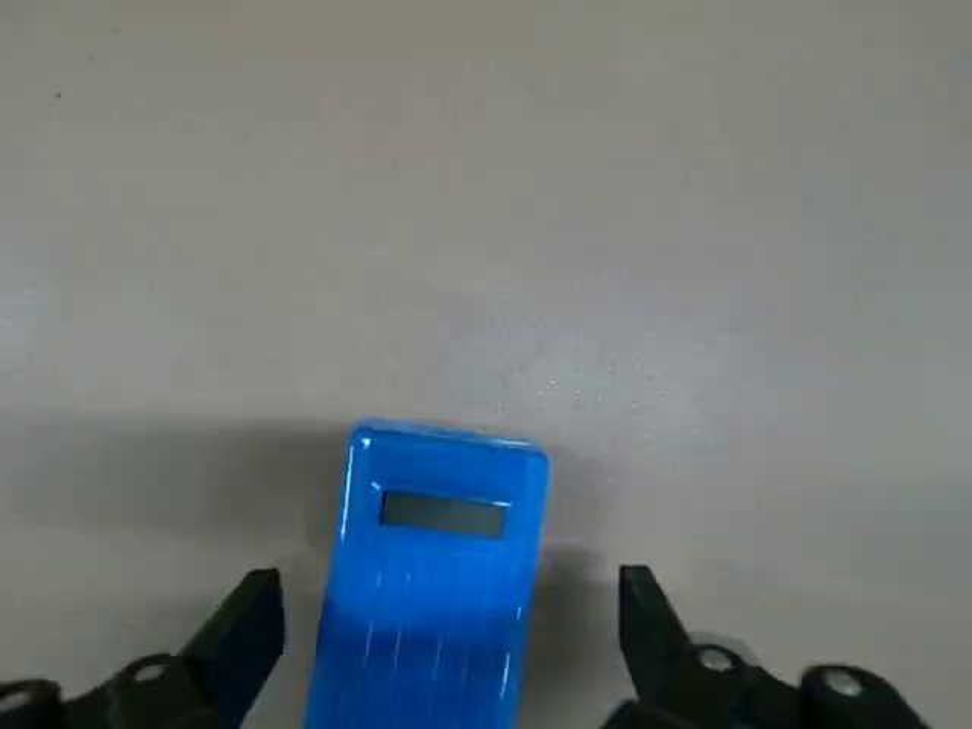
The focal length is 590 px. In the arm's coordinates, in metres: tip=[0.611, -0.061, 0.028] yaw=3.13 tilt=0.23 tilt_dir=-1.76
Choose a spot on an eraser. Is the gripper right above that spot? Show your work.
Eraser: at (432, 570)
Where the gripper would land: (455, 573)
Gap right in the image ≈ -0.005 m
Gap up in the image ≈ 0.003 m
Image right, in the arm's axes = (cos(yaw), sin(yaw)) = (cos(3.13), sin(3.13)) = (-1.000, 0.012)
Image up, in the arm's axes = (-sin(yaw), cos(yaw)) = (-0.012, -1.000)
Move = gap right × image right + gap up × image up = -0.005 × (-1.000, 0.012) + 0.003 × (-0.012, -1.000) = (0.005, -0.003) m
Target = tip + move = (0.611, -0.061) + (0.005, -0.003) = (0.616, -0.064) m
Length of the move = √(0.005² + (-0.003)²) = 0.006 m
Lined up (within 0.02 m)? 0.006 < 0.02, so yes
